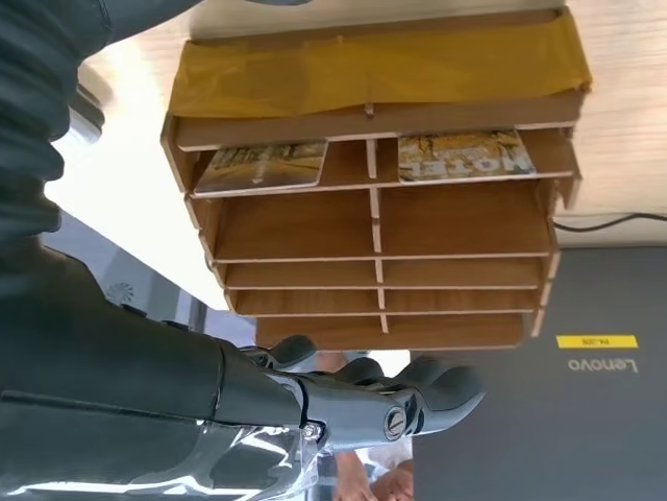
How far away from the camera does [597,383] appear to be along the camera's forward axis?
39.5 centimetres

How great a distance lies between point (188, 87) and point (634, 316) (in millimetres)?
445

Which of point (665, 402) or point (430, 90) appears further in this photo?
point (665, 402)

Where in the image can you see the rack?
(371, 198)

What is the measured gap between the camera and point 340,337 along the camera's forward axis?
0.323m

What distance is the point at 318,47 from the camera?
23.7 centimetres

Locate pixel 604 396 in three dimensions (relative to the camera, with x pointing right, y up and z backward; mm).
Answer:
(248, -133, -388)

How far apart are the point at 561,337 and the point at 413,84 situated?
32.4cm

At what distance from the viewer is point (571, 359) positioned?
411 mm

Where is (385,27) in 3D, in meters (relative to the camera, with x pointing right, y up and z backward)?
(0.028, 0.118, -0.237)

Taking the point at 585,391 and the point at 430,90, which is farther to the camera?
the point at 585,391

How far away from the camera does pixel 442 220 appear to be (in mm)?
269

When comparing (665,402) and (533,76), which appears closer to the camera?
(533,76)

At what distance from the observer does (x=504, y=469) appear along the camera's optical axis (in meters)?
0.368

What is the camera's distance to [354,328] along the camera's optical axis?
321 millimetres

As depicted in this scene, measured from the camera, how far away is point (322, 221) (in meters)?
0.279

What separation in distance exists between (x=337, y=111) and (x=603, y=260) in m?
0.387

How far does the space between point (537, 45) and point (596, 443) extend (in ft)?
1.098
